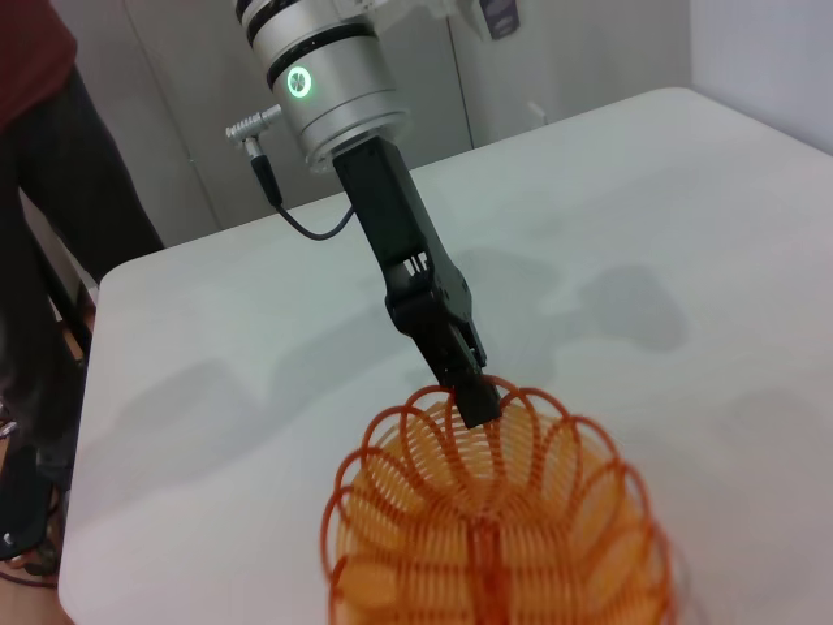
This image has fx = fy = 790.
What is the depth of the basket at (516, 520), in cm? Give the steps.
True size ~ 16.9 cm
Opposite edges: (329, 501), (648, 501)
Apparent size = 648 - 329 = 319 px
Depth = focal length * true size / apparent size = 790 * 16.9 / 319 = 41.9 cm
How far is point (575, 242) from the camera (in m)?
0.613
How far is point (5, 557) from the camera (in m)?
1.365
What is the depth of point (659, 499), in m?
0.401
